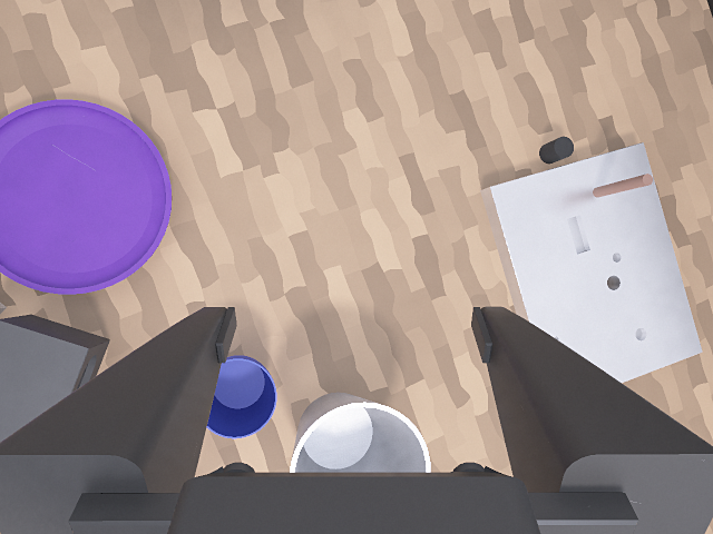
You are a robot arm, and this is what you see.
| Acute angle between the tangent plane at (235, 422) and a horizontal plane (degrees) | 84 |
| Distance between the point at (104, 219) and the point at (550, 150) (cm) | 34.3 |
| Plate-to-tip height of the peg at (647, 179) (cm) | 5.8 |
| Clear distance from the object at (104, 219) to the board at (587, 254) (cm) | 23.9 |
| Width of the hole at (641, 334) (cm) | 1.0 |
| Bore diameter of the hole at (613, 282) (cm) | 1.2 |
